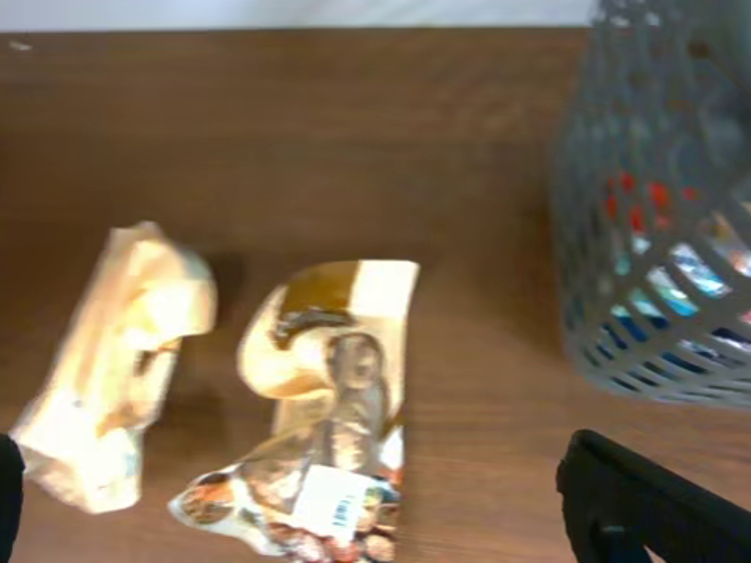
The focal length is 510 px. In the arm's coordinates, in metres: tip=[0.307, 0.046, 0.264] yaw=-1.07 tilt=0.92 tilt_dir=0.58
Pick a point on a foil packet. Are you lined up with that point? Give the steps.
Foil packet: pixel (149, 302)
Going straight down, the gripper lands at: (347, 511)
Error right in the image ~ -0.142 m
Error up in the image ~ 0.139 m
Image right, in the arm's axes = (cos(yaw), sin(yaw)) = (cos(-1.07), sin(-1.07)) = (0.480, -0.877)
Image up, in the arm's axes = (-sin(yaw), cos(yaw)) = (0.877, 0.480)
Move = error right * image right + error up * image up = -0.142 * (0.480, -0.877) + 0.139 * (0.877, 0.480) = (0.054, 0.191) m
Target = tip + move = (0.307, 0.046) + (0.054, 0.191) = (0.361, 0.237) m
Length of the move = sqrt(0.054**2 + 0.191**2) = 0.198 m
Lined up (within 0.02 m)? 0.198 >= 0.02, so no
